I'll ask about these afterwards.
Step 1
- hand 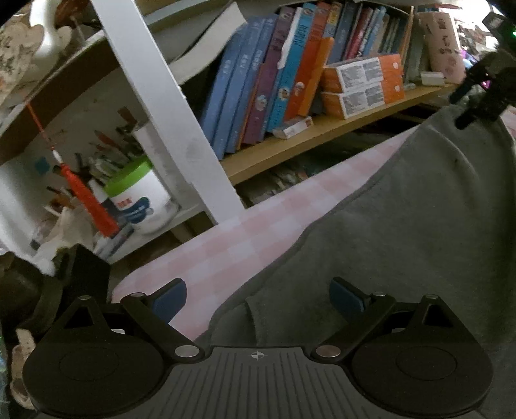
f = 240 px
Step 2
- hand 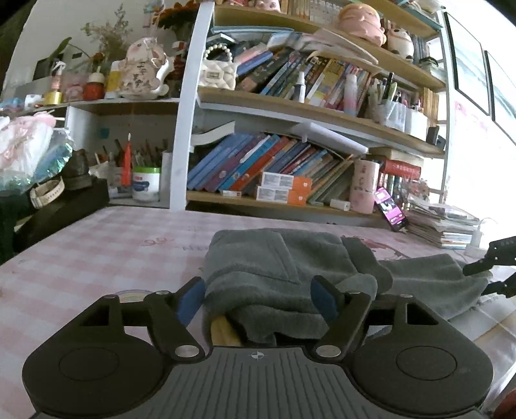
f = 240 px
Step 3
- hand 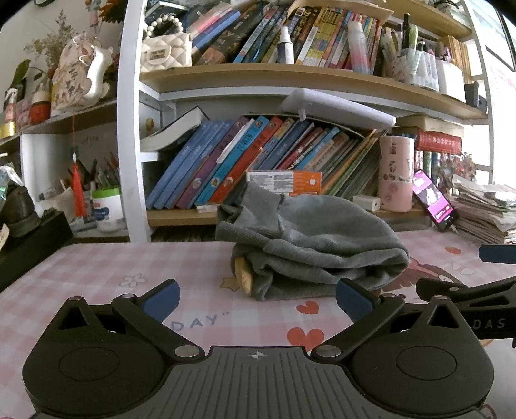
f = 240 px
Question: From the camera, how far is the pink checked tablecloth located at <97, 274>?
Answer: 30.4 centimeters

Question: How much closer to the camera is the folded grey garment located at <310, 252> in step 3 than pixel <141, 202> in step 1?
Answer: 7.8 centimeters

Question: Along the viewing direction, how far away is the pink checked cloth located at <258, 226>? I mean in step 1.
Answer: 27.0 centimeters

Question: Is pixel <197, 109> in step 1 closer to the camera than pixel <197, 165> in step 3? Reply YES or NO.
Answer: YES

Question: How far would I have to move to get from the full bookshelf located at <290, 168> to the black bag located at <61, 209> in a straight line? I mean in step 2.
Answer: 61.9 centimeters

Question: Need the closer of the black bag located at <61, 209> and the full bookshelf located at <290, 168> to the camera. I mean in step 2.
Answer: the black bag

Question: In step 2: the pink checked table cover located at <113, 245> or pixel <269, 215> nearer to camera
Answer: the pink checked table cover located at <113, 245>

